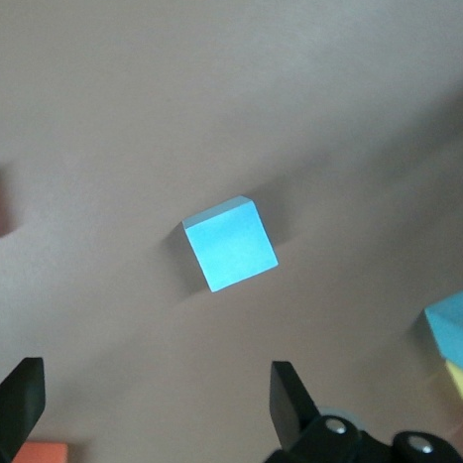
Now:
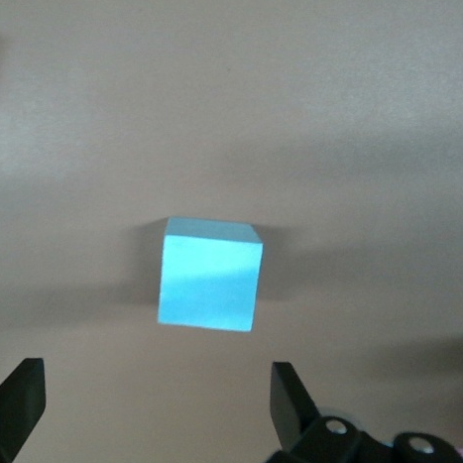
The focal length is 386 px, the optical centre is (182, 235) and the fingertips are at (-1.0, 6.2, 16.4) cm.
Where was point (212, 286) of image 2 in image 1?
[235, 247]
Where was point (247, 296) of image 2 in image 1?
[262, 241]
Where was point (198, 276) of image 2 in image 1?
[222, 244]
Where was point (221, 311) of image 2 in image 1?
[251, 261]
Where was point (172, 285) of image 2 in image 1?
[207, 261]
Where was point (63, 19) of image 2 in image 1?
[42, 128]
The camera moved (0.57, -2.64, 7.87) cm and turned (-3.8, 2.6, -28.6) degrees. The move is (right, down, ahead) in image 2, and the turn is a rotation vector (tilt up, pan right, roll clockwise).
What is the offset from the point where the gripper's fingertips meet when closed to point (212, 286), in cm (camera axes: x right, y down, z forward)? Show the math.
Same point in image 1: (235, 247)
Lens distortion: small
Without the rotation = (235, 247) rotated by (3.8, -2.6, 28.6) degrees = (212, 242)
Parallax in y = 242 - 286 = -44 px
Pixels from centre = 242 - 235 = 7 px
Depth = (focal length × move down - pixels from centre × move ahead) / parallax = (386 × (-2.64) - 7 × 7.87) / (-44) = (-1019.04 - 55.09) / (-44) = -1074.13 / (-44) = 24.4 cm
Right of the camera = (x - centre x) × depth / focal length = (212 - 182) × 24.4 / 386 = 1.9 cm
Down from the camera = (y - centre y) × depth / focal length = (286 - 235) × 24.4 / 386 = 3.2 cm
Offset = (right, down, depth) - fingertips = (1.9, 3.2, 24.4) - (-1.0, 6.2, 16.4) = (2.9, -3.0, 8.0) cm
If I closed now, would that point be between the fingertips? no
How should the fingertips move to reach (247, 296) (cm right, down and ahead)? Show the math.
Same point in image 1: (262, 241)
Lens distortion: small
Without the rotation = (262, 241) rotated by (3.8, -2.6, 28.6) degrees = (238, 249)
Parallax in y = 249 - 296 = -47 px
Pixels from centre = 249 - 235 = 14 px
Depth = (focal length × move down - pixels from centre × move ahead) / parallax = (386 × (-2.64) - 14 × 7.87) / (-47) = (-1019.04 - 110.18) / (-47) = -1129.22 / (-47) = 24.0 cm
Right of the camera = (x - centre x) × depth / focal length = (247 - 182) × 24.0 / 386 = 4.0 cm
Down from the camera = (y - centre y) × depth / focal length = (296 - 235) × 24.0 / 386 = 3.8 cm
Offset = (right, down, depth) - fingertips = (4.0, 3.8, 24.0) - (-1.0, 6.2, 16.4) = (5.0, -2.4, 7.6) cm
If I closed now, would that point be between the fingertips? no
